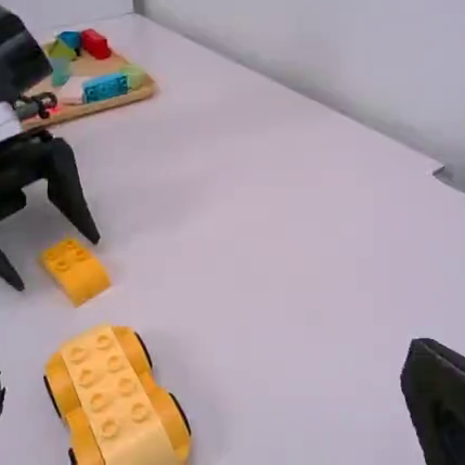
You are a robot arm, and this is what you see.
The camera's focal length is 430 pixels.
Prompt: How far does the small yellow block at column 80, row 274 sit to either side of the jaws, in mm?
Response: Should be 92 mm left.

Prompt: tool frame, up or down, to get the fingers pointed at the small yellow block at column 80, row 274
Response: Go down.

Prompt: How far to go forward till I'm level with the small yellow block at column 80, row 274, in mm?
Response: About 195 mm, forward only.

